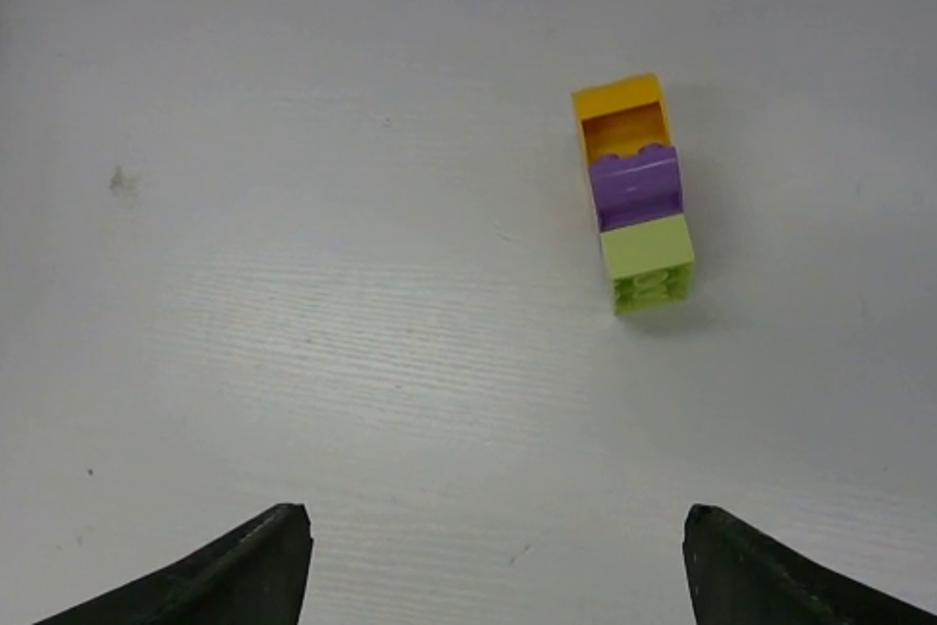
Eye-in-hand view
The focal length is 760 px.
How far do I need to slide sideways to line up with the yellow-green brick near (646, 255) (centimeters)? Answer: Maybe 6 centimeters to the right.
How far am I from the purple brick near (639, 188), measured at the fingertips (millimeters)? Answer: About 167 millimeters from the purple brick near (639, 188).
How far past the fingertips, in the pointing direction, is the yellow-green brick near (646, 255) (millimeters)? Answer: Roughly 145 millimeters.
